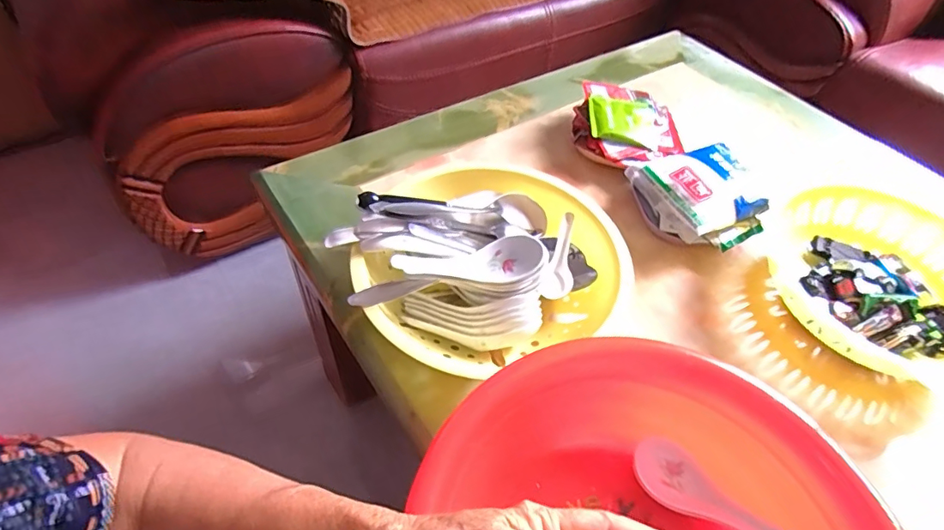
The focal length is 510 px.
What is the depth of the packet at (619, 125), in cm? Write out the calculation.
Edge pixels: (589, 121), (660, 133)
True size ≈ 9.3 cm
Size in pixels = √((660 - 589)² + (133 - 121)²) = 72 px
Distance = focal length · true size / size in pixels = 510 · 9.3 / 72 = 65.9 cm
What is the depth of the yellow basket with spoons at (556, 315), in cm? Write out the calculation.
Edge pixels: (348, 271), (634, 271)
True size ≈ 28.2 cm
Size in pixels = 634 - 348 = 286 px
Distance = focal length · true size / size in pixels = 510 · 28.2 / 286 = 50.3 cm
